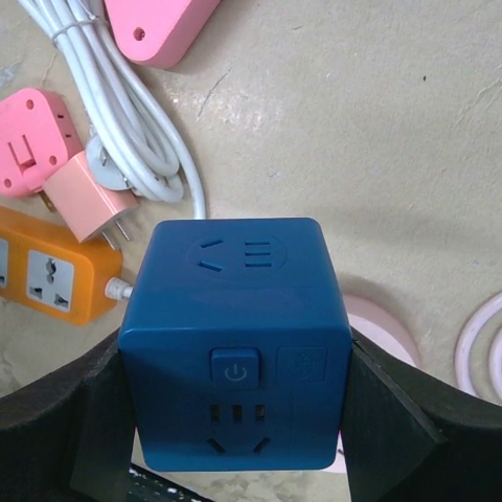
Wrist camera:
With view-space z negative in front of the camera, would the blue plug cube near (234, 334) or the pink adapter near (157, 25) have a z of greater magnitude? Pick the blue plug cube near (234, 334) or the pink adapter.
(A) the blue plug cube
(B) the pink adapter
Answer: B
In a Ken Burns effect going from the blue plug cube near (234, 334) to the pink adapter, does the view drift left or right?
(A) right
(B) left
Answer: B
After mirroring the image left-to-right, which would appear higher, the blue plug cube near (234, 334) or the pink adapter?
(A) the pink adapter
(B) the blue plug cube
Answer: A
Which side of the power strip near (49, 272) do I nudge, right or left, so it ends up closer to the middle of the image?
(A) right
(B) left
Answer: B
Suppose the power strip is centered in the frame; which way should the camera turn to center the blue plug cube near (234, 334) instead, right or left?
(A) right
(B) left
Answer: A
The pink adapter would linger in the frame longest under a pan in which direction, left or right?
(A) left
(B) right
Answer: A
